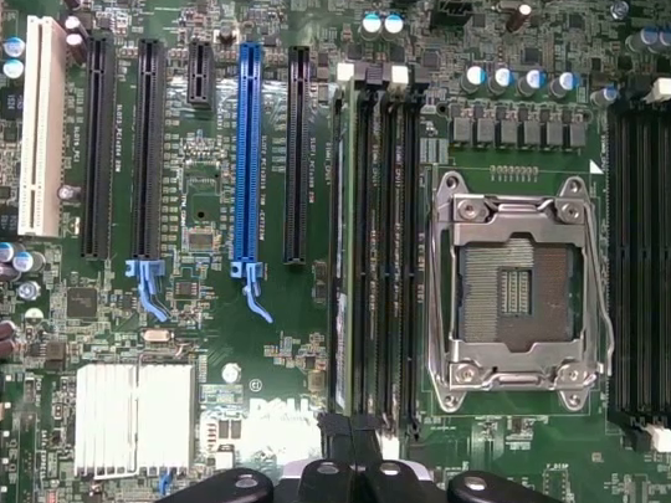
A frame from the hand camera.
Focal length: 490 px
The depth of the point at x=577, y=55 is 0.223 metres.
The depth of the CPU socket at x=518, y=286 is 0.215 metres.
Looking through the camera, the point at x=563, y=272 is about 0.217 metres away.
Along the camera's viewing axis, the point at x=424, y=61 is 0.216 metres out.
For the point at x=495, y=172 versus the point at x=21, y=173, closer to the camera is the point at x=21, y=173.
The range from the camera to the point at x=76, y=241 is 0.201 metres.
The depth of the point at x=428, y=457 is 0.211 metres.
